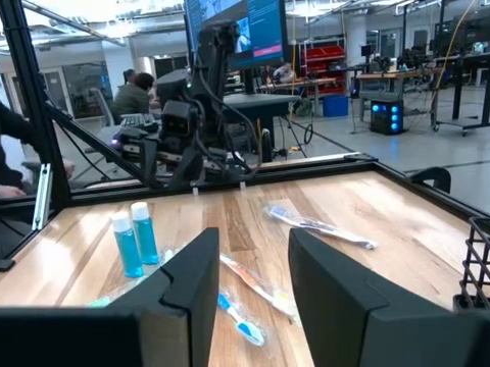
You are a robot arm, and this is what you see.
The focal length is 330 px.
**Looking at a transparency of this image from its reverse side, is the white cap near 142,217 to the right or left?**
Right.

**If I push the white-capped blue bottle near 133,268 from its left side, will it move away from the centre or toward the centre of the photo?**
Toward the centre.

